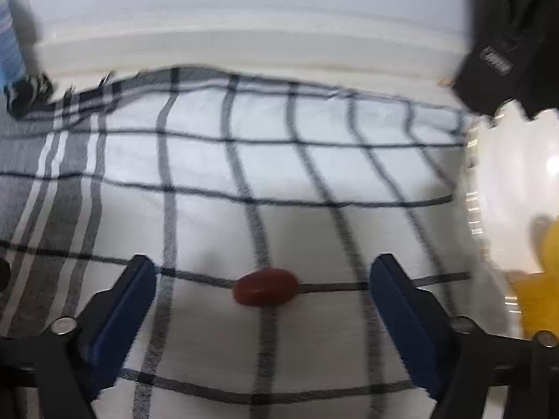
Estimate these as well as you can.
> The white scalloped bowl @ (524, 164) stays put; if you carried the small red grape tomato @ (265, 286) there, would you move it right or left across the image?
right
> Imagine the robot picked up the cloth @ (257, 148) and placed it at the small red grape tomato @ (265, 286). Would it have moved the object closer to the camera or farther from the camera?
closer
> To reach the white scalloped bowl @ (524, 164), does the cloth @ (257, 148) need to go left or right, judging by the image?
right
> If the cloth @ (257, 148) were slid to the small red grape tomato @ (265, 286), which way would it move in the image, down or up?
down
> To land on the white scalloped bowl @ (524, 164), should the small red grape tomato @ (265, 286) move up or down on screen?
up
